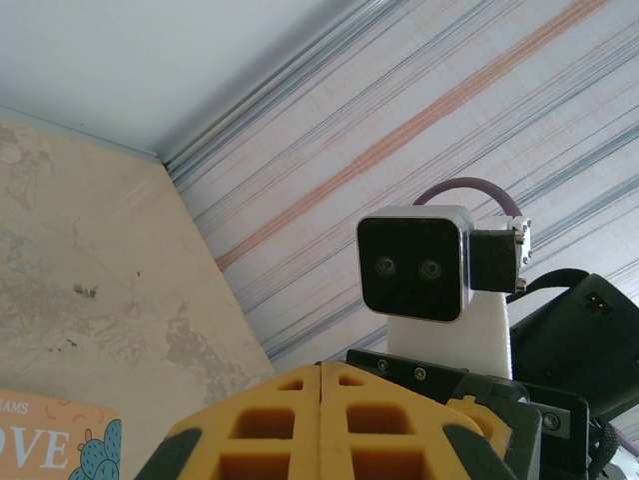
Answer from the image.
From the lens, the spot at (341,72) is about 79 cm away.
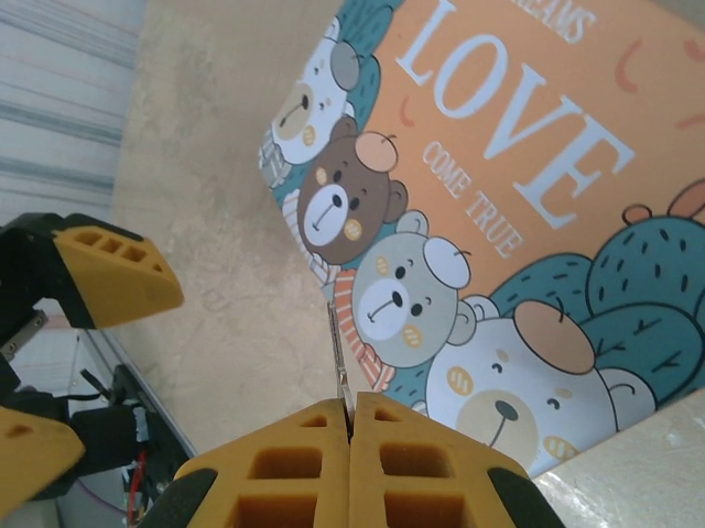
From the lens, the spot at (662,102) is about 10 cm away.
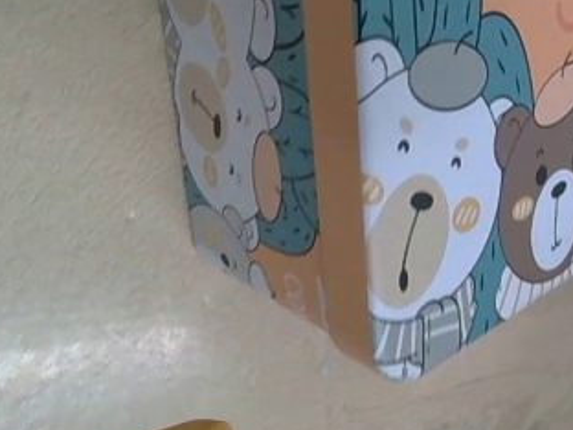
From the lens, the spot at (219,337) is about 21 cm away.
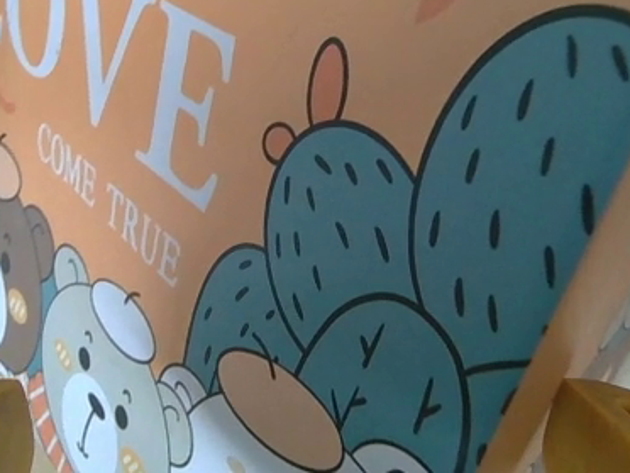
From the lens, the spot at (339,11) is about 7 cm away.
